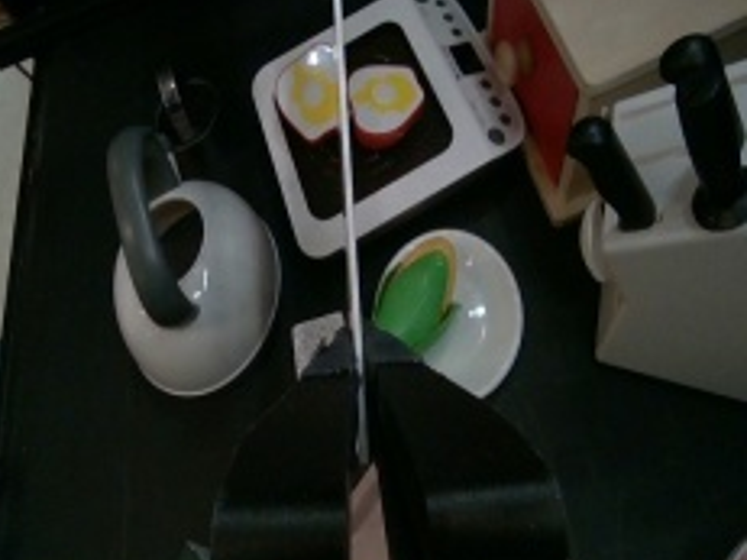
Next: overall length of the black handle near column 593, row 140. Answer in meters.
about 0.059 meters
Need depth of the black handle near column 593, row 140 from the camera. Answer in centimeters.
about 22.3 centimeters
